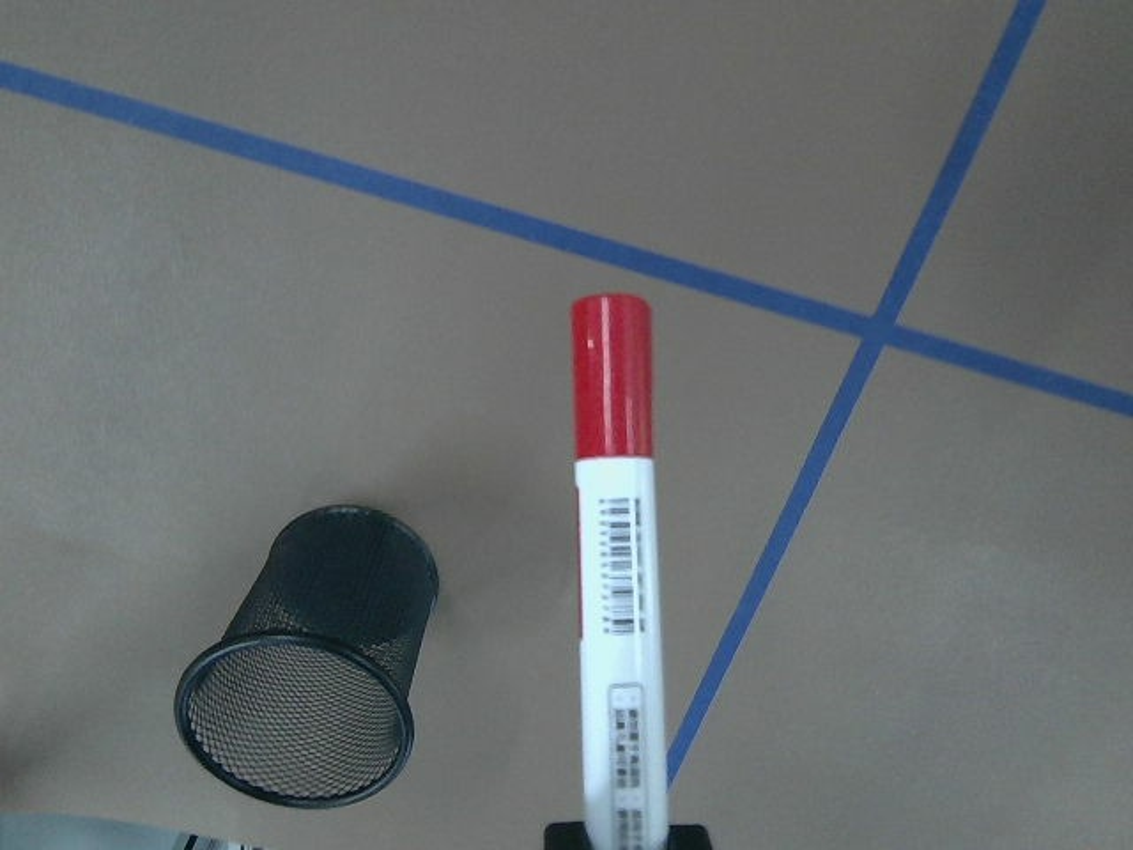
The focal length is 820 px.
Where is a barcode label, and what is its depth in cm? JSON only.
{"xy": [620, 532], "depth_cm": 14.1}
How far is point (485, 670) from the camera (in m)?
0.441
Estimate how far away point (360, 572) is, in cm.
35.5
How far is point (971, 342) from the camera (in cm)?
35.1
